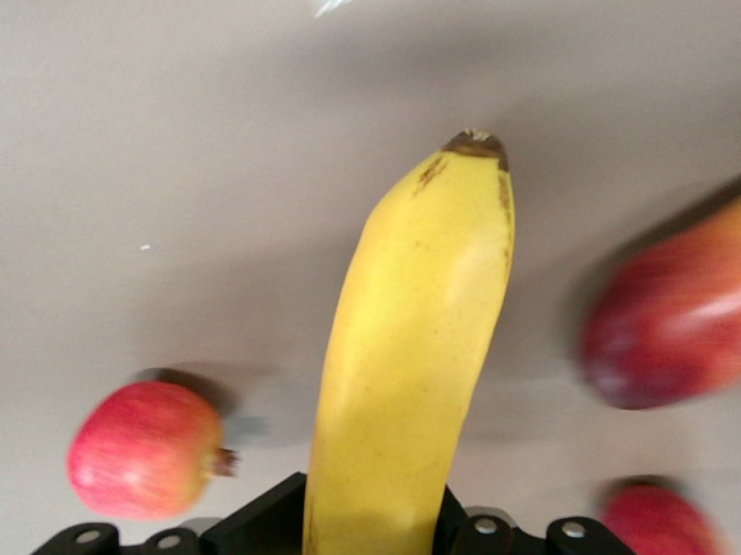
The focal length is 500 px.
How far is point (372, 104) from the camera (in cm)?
20.4
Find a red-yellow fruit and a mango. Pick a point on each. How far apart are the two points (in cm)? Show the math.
Red-yellow fruit: at (145, 447), depth: about 25.5 cm
Mango: at (698, 310), depth: about 18.4 cm
Offset across the image: about 25.3 cm
Depth offset = 25.5 - 18.4 = 7.1 cm
Distance = sqrt(offset across the image^2 + depth offset^2) = sqrt(25.3^2 + 7.1^2) = 26.3 cm
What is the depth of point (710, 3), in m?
0.175
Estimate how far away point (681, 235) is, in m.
0.203
